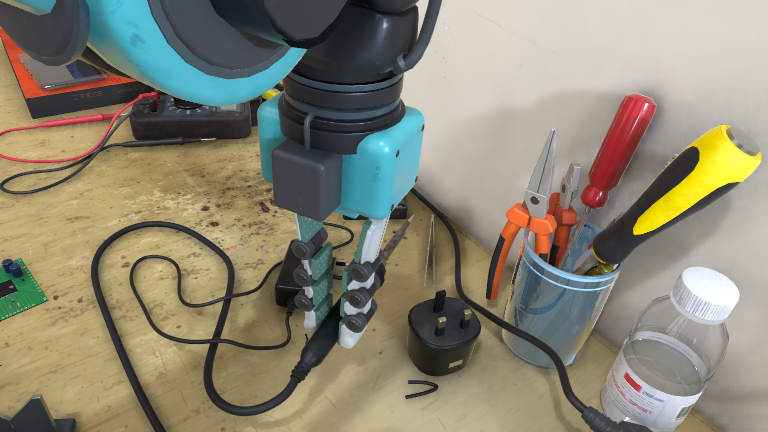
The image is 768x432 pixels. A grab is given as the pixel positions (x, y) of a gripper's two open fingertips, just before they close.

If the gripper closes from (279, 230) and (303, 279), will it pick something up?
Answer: Yes

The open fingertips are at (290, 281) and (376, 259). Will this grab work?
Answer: No

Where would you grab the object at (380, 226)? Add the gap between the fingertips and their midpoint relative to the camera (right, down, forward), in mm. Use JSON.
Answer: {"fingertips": [[269, 253], [337, 227]], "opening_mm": 53, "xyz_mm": [-54, 16, 373]}

